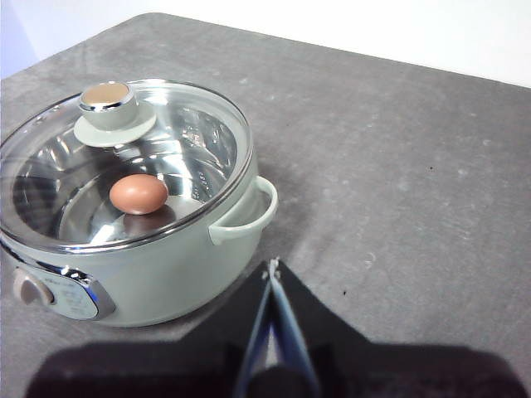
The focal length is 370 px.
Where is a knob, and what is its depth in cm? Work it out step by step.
Position in the image: (28, 289)
Endpoints: (15, 278), (47, 304)
Size in the image = sqrt((47 - 15)^2 + (304 - 278)^2) = 41 px
True size: about 3.2 cm
Distance = focal length * true size / size in the image = 370 * 3.2 / 41 = 28.9 cm
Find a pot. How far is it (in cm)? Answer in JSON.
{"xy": [96, 263], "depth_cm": 28.0}
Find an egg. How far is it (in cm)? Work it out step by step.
Position in the image: (138, 194)
Endpoints: (138, 174), (138, 214)
Size in the image = 214 - 174 = 40 px
True size: about 4.2 cm
Distance = focal length * true size / size in the image = 370 * 4.2 / 40 = 38.9 cm
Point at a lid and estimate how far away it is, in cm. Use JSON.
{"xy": [194, 144], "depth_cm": 42.9}
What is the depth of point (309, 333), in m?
0.082
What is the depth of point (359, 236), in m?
0.439
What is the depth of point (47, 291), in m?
0.302
